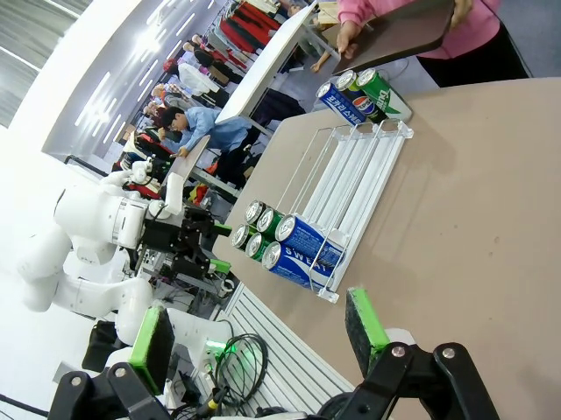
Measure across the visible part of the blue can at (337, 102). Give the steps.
Real span ≈ 13.6 cm
Edge pixels: (320, 86), (360, 124)
Span in pixels = sqrt((360 - 320)^2 + (124 - 86)^2) = 55 px
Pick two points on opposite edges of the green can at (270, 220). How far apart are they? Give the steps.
Real span ≈ 5.3 cm
Edge pixels: (263, 235), (275, 210)
Span in pixels = sqrt((275 - 263)^2 + (235 - 210)^2) = 28 px
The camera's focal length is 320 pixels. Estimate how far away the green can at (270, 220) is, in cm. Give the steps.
Depth = focal length * real span / span in pixels = 320 * 5.3 / 28 = 60.6 cm
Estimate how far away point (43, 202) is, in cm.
317.0
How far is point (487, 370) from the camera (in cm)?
29.9
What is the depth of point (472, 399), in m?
0.071
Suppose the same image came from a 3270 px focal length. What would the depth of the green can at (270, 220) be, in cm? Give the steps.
Depth = focal length * real span / span in pixels = 3270 * 5.3 / 28 = 619.0 cm
